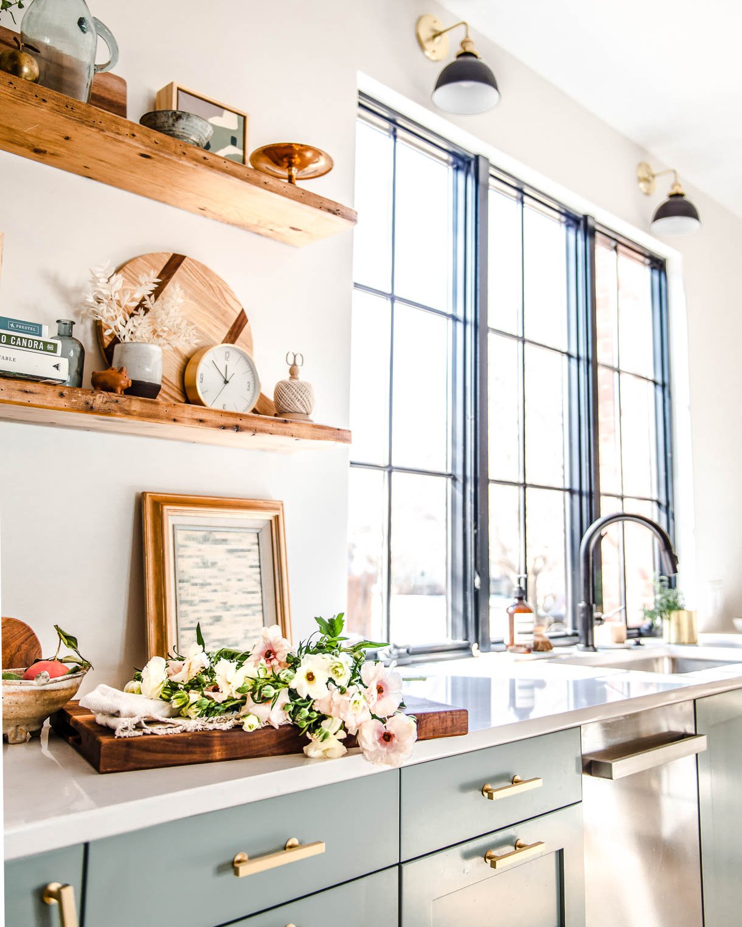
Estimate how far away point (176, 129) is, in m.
1.465
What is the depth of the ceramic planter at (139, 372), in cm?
141.9
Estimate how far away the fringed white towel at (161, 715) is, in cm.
110.6
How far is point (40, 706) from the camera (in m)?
1.165
